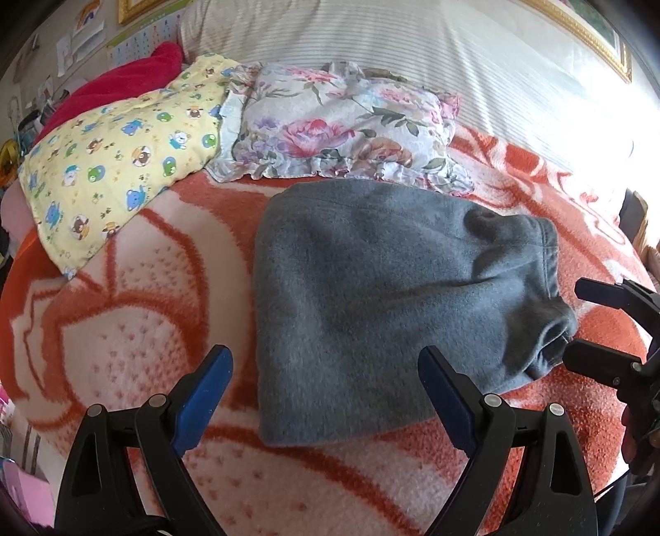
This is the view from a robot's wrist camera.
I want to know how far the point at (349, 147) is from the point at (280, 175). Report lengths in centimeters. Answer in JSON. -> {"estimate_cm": 11.7}
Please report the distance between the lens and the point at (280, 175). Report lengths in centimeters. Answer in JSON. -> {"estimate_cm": 35.8}
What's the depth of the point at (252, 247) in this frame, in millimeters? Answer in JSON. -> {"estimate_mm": 278}
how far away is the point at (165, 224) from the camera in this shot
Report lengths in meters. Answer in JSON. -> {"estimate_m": 0.301}
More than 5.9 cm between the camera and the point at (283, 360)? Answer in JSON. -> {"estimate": true}
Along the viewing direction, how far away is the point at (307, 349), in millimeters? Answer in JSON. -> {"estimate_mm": 158}
